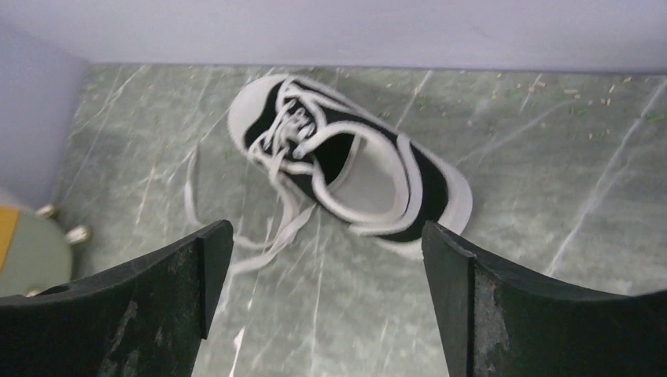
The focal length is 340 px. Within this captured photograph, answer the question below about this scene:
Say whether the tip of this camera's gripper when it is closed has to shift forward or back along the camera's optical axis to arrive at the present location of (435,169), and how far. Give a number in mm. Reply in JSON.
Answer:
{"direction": "forward", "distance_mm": 67}

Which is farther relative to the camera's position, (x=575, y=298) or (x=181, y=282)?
(x=181, y=282)

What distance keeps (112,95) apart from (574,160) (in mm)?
628

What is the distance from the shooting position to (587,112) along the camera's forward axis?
22.5 cm

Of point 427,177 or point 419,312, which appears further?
point 419,312

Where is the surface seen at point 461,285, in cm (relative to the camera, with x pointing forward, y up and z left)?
(10.0, -2.9, -3.6)

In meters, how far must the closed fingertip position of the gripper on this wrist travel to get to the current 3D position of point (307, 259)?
0.172

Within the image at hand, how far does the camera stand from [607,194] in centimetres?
21.2

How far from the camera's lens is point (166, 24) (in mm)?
355

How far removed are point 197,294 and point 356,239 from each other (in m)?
0.191

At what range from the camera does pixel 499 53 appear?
24.1 centimetres

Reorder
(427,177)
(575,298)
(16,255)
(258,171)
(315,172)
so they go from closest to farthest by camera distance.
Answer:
1. (575,298)
2. (427,177)
3. (315,172)
4. (258,171)
5. (16,255)

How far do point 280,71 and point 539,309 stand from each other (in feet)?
1.170

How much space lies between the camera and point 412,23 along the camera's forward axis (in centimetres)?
23.6

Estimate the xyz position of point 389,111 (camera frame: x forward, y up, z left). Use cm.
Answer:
(29.7, 6.6, -4.3)

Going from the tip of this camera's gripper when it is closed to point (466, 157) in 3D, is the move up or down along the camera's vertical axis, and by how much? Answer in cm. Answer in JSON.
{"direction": "up", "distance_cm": 4.1}

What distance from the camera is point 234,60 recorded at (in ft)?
1.303

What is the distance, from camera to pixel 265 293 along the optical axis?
0.330 meters

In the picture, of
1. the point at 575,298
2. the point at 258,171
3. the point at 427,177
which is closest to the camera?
the point at 575,298

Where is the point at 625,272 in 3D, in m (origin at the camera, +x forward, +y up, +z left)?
(0.202, -0.052, -0.171)

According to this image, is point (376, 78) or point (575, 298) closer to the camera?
point (575, 298)

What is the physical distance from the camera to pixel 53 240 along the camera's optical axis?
0.453 meters

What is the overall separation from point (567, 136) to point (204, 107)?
1.256 ft

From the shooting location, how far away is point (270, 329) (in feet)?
1.051

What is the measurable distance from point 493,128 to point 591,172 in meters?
0.068

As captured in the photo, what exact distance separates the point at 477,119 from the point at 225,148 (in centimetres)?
27.1

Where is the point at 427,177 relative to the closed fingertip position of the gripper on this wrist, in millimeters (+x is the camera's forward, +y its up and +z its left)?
(57, 25, -59)
